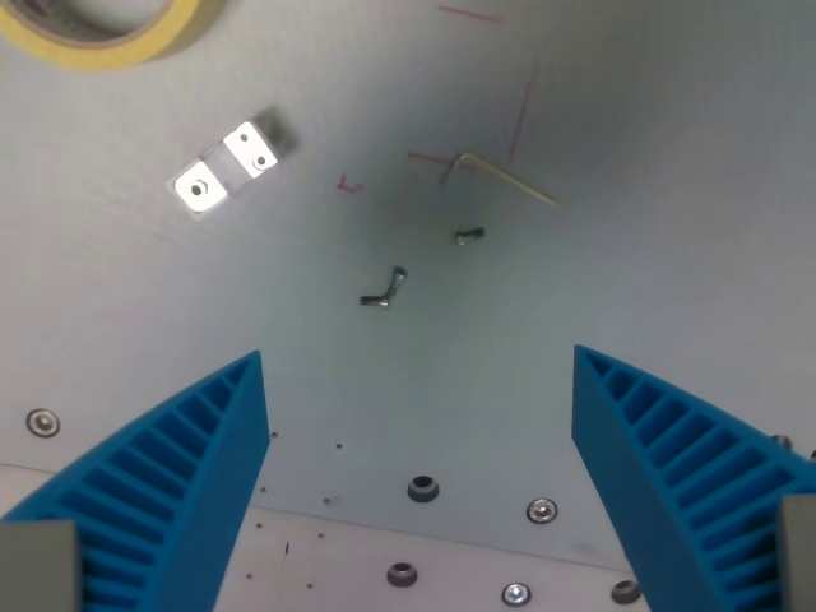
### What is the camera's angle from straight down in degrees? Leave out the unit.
21

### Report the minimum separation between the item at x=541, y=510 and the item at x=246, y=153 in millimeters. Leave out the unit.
238

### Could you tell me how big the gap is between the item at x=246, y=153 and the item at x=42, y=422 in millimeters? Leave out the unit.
152

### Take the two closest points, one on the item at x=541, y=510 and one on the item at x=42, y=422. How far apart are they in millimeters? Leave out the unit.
264

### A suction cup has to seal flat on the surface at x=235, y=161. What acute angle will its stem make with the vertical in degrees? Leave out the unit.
14

